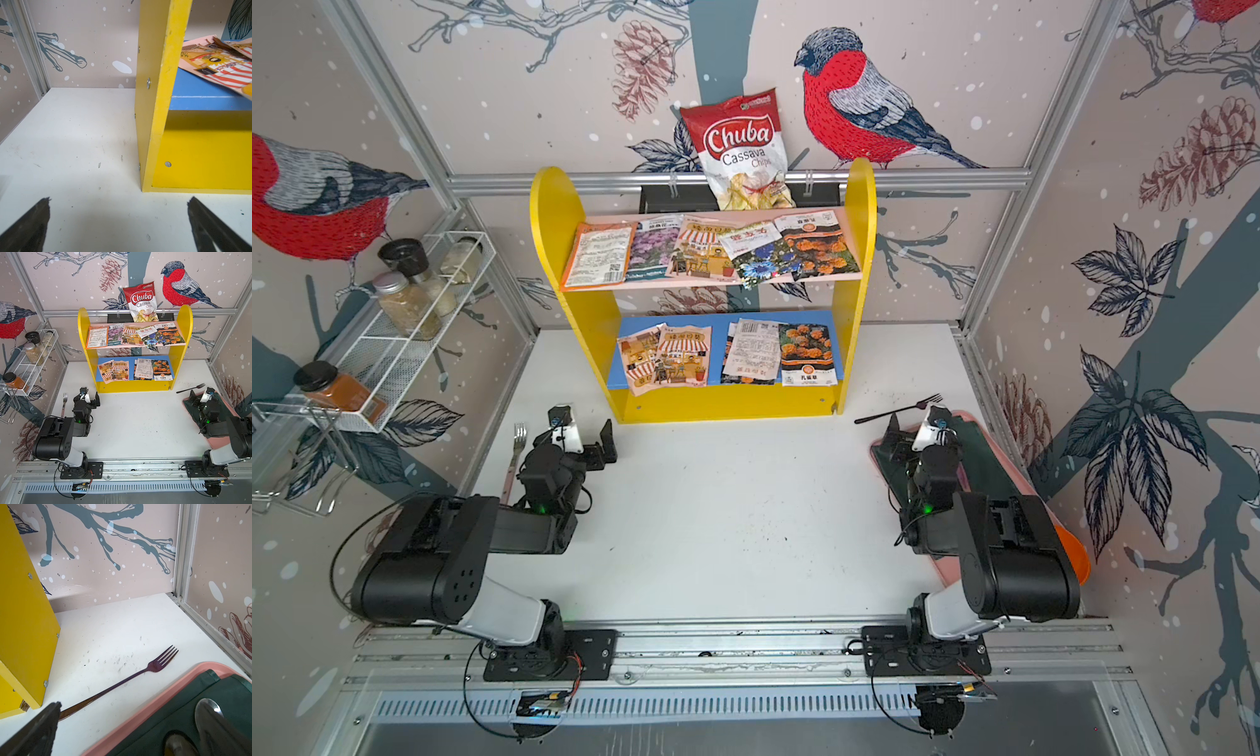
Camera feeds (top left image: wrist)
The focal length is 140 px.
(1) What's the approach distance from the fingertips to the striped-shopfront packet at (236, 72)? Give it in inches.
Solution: Approx. 3.0 in.
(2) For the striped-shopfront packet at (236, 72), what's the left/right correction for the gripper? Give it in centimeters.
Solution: 11.0 cm right.
